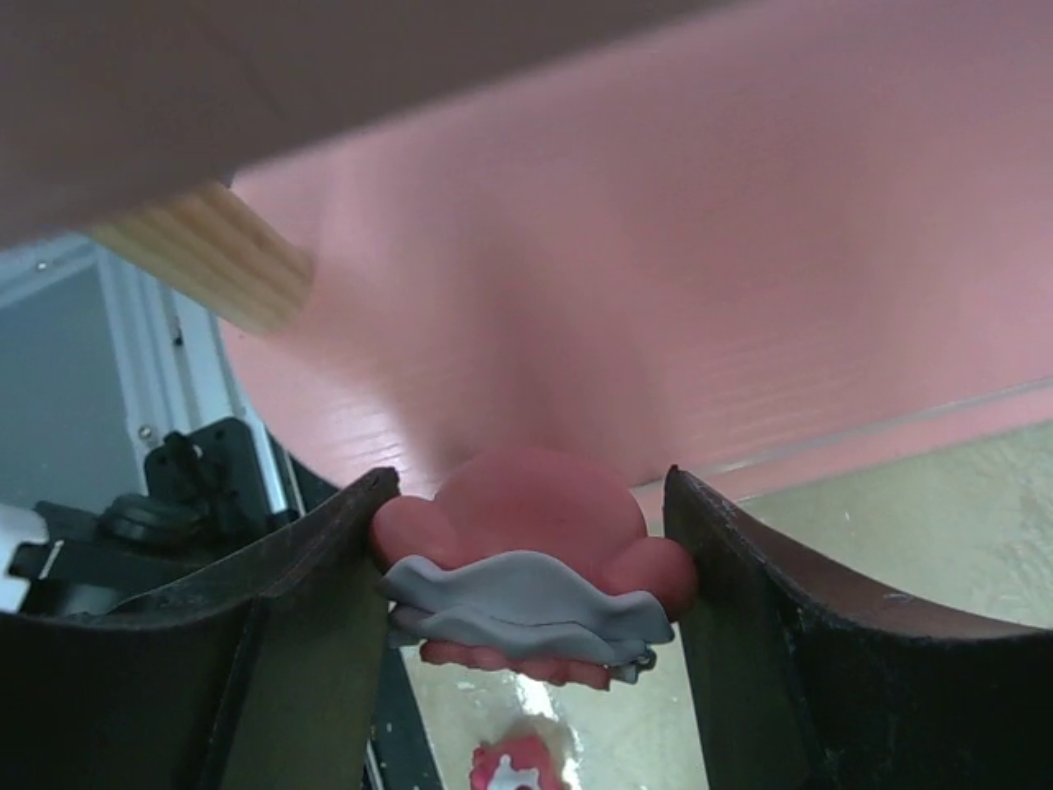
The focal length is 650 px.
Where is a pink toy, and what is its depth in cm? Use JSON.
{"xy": [517, 764], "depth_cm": 33.0}
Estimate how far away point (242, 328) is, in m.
0.196
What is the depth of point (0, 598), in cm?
22.5
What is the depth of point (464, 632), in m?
0.105
